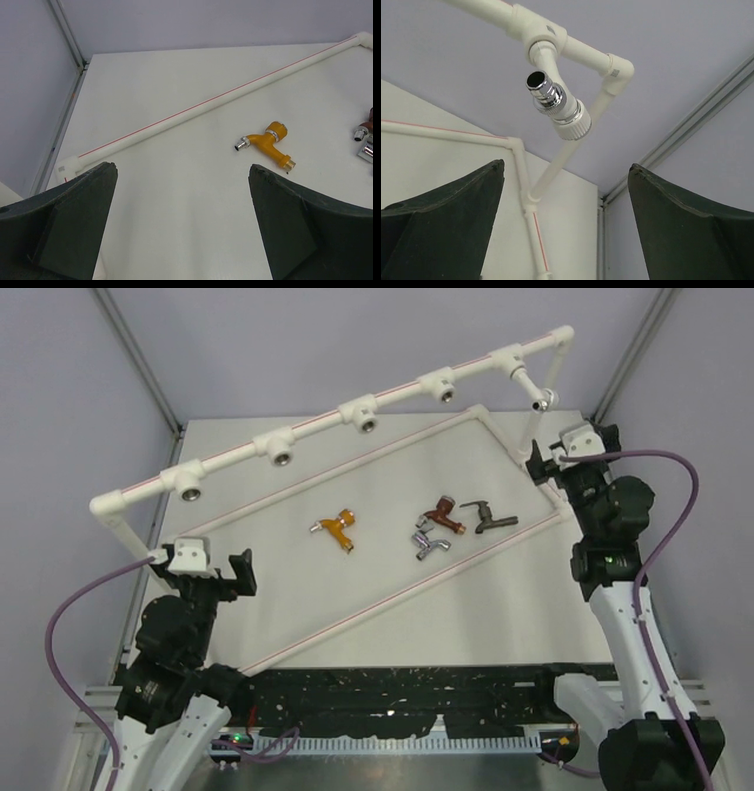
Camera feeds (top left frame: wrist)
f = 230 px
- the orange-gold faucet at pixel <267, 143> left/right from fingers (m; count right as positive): 0.162
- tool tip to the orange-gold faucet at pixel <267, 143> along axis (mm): 201
